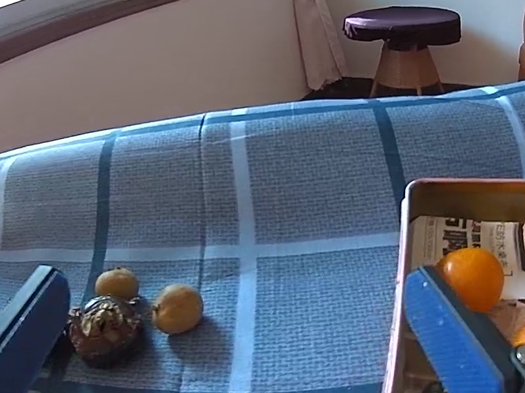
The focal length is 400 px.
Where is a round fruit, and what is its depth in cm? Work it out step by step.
Pixel: (179, 306)
Edge pixels: (151, 309), (203, 309)
Size in the image = 203 - 151 = 52 px
True size ≈ 2.7 cm
Depth = focal length · true size / size in the image = 400 · 2.7 / 52 = 20.8 cm
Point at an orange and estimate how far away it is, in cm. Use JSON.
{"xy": [471, 273], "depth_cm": 16.1}
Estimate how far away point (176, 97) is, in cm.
156.0
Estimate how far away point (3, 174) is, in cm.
31.3
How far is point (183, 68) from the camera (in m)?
1.57
